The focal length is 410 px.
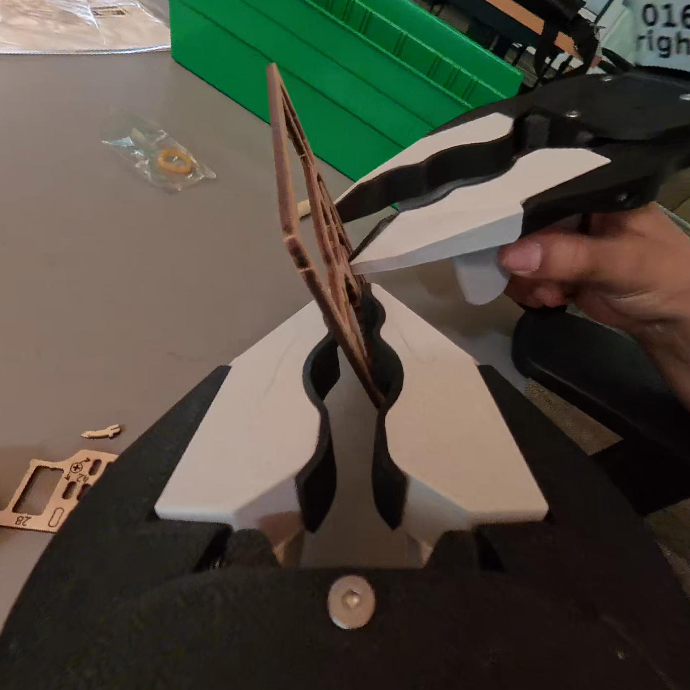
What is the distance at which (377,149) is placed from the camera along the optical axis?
12.57 inches

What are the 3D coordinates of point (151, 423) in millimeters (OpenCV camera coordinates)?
(-81, 32, 176)

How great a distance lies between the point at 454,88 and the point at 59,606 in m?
0.52

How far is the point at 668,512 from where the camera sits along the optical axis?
4.395 feet

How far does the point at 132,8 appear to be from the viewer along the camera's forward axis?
38.7 centimetres

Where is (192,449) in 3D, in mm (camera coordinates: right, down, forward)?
(-28, 19, 76)

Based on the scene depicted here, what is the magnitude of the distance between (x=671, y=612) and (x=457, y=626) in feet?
0.10

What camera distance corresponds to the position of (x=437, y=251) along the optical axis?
5.77 inches

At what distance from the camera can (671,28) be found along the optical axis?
15.0 cm

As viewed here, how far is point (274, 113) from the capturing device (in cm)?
10.4

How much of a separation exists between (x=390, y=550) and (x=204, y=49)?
0.40 m

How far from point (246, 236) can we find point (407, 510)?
22.7cm

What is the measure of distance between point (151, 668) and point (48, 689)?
1.0 cm

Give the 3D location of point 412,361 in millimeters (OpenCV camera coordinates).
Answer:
(16, 4, 96)

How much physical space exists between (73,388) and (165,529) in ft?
0.45

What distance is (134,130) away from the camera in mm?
283

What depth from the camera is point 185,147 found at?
11.54 inches

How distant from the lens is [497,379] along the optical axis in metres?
0.09
